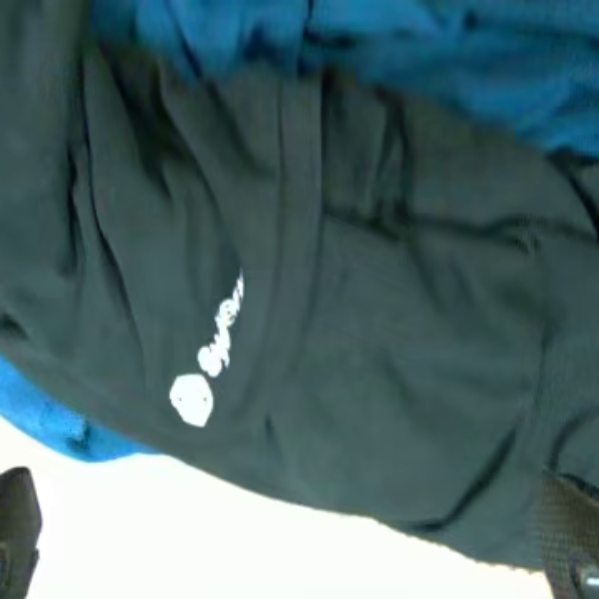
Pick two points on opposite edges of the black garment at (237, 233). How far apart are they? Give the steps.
Real span ≈ 15.7 cm
Edges: (171, 453), (284, 80)
Span in pixels = √((284 − 171)² + (453 − 80)²) = 390 px
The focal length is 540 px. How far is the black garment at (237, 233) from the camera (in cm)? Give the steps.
Depth = focal length × real span / span in pixels = 540 × 15.7 / 390 = 21.7 cm
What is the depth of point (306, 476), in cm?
23.0
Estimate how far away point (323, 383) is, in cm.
20.9
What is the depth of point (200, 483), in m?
0.26
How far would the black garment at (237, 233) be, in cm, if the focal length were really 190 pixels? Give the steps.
Depth = focal length × real span / span in pixels = 190 × 15.7 / 390 = 7.6 cm
